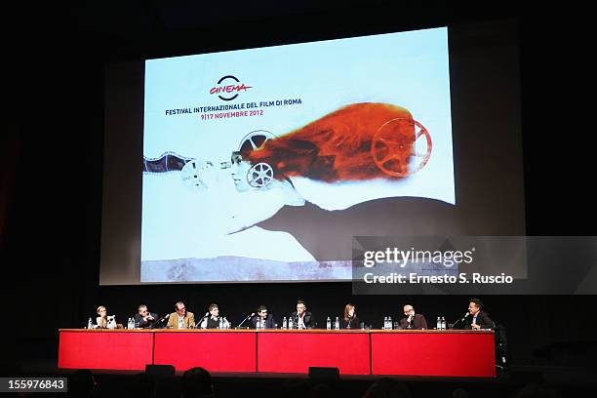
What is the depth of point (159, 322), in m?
7.574
